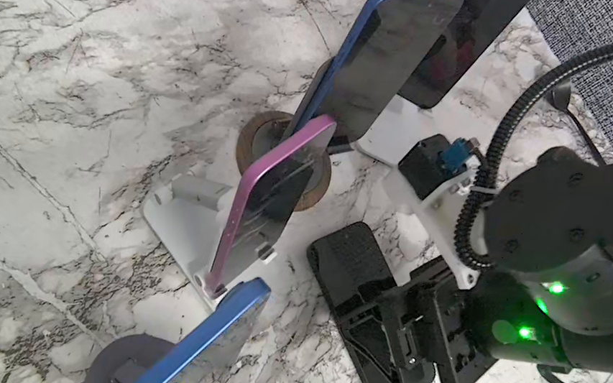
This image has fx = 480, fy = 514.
<question>how far away is the surface at 242,380 from the camera in this shot
Report lengths in millimetres.</question>
<answer>357mm</answer>
<question>Quick one: how much further out is the surface at 40,29 than the surface at 535,282? Report lengths in millimetres.</question>
<answer>164mm</answer>
<question>Is distance camera to the surface at 248,49 smaller than 1100mm? Write 1 for yes and 0 for no.</question>
<answer>1</answer>
<question>How long would a straight line from the surface at 319,375 to the surface at 456,190 be? Report lengths in millimetres.</question>
<answer>177mm</answer>
<question>From the camera's point of view, is the surface at 319,375 more than 200mm away? Write 1 for yes and 0 for no.</question>
<answer>1</answer>
<question>Give me the range from the camera to the surface at 456,190. Report lengths in millimetres.</question>
<answer>324mm</answer>
<question>Determine the distance from the surface at 535,282 to the surface at 40,29. Report lengths in millimetres.</question>
<answer>395mm</answer>
